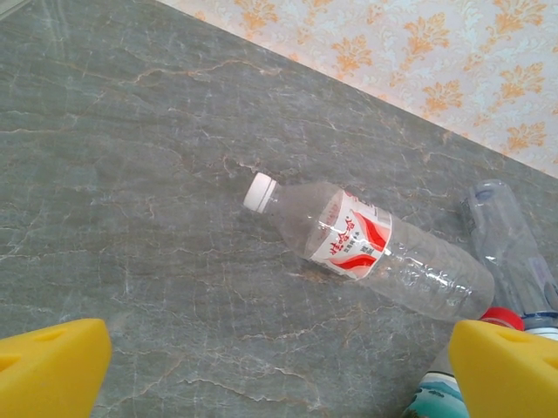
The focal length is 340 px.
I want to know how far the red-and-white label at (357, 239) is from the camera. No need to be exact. Estimated at 27 centimetres.
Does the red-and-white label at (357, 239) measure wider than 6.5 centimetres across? No
